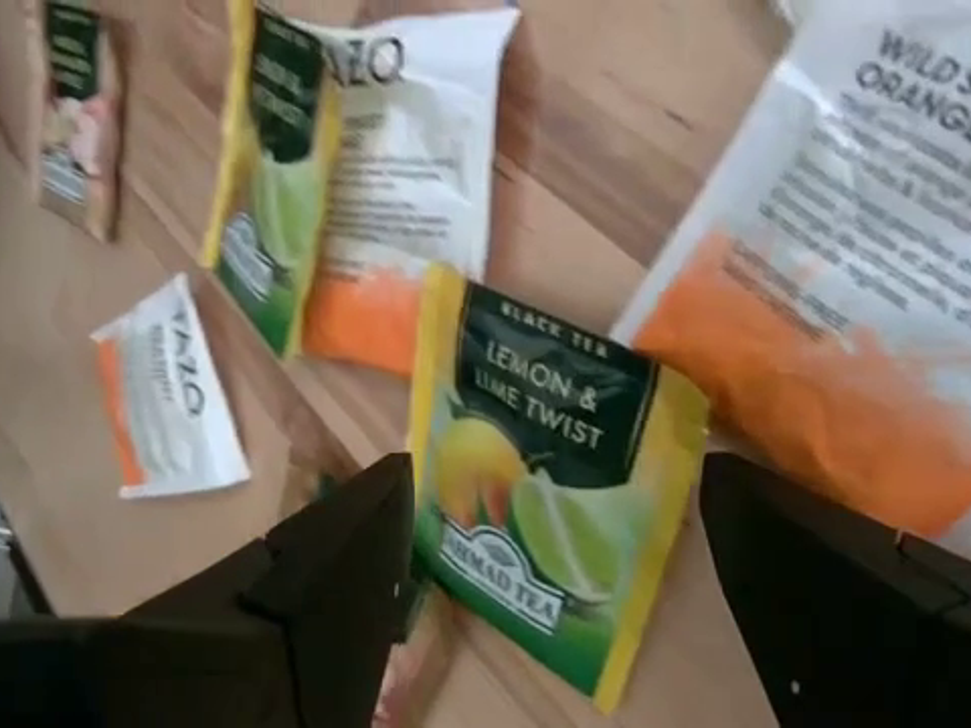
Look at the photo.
Q: Would turning the camera to the left make the green-yellow lemon sachet at (282, 120) drift toward the edge of the frame?
A: no
Q: To crop the green-yellow tea sachet at (557, 425) out of the photo while keeping the green-yellow lemon sachet at (282, 120), which edge should you trim from: bottom or top?
A: bottom
Q: Sliding the green-yellow lemon sachet at (282, 120) toward the green-yellow tea sachet at (557, 425)? Push it right or left, as the camera sees it?
A: right
